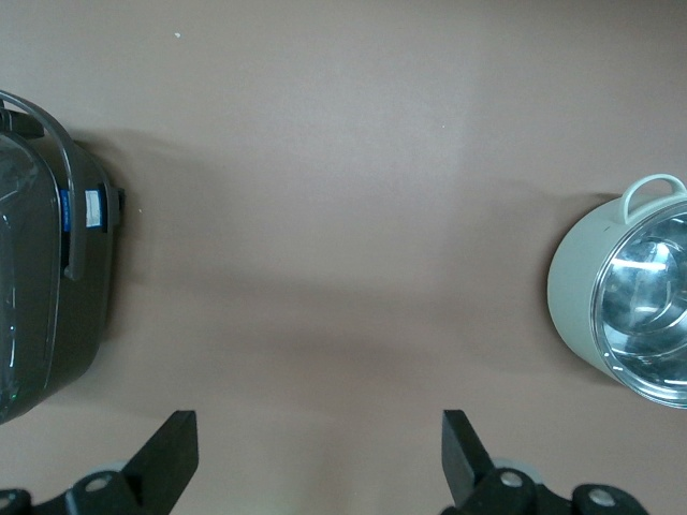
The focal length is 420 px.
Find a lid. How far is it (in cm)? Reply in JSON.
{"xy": [640, 297], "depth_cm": 53.6}
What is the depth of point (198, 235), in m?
0.589
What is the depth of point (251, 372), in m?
0.618
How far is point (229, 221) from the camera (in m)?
0.585
